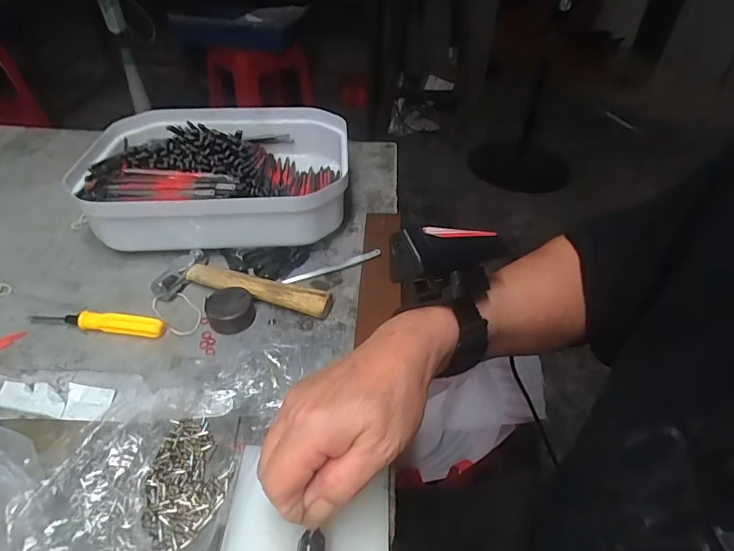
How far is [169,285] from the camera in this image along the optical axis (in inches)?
16.34

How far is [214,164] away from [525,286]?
1.159 feet

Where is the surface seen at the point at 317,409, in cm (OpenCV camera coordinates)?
(-2.4, 6.5, 22.0)

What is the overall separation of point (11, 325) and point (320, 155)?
0.376 meters

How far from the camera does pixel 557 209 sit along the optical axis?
1774mm

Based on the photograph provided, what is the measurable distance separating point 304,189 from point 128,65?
80.94 inches

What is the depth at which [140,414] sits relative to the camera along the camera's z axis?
12.51 inches

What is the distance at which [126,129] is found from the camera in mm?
544

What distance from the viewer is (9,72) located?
183.3 cm

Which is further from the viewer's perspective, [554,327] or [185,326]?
[185,326]

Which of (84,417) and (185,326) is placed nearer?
(84,417)

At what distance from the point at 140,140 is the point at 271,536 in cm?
47.4

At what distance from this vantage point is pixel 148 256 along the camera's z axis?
1.495 feet

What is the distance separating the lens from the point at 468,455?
84.9 centimetres

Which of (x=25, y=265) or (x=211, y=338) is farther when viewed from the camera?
(x=25, y=265)

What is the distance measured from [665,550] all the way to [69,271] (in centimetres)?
49.8

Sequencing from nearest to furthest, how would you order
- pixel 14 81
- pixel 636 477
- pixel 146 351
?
pixel 636 477
pixel 146 351
pixel 14 81

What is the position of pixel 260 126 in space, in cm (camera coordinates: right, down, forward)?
(-13.6, -19.0, 58.4)

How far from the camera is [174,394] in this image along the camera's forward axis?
334 mm

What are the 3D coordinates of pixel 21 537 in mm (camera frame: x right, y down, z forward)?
(-176, 134, 232)

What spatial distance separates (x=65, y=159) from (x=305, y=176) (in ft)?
1.092

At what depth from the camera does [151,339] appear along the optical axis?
377mm

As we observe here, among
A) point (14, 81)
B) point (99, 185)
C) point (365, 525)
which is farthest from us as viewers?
point (14, 81)
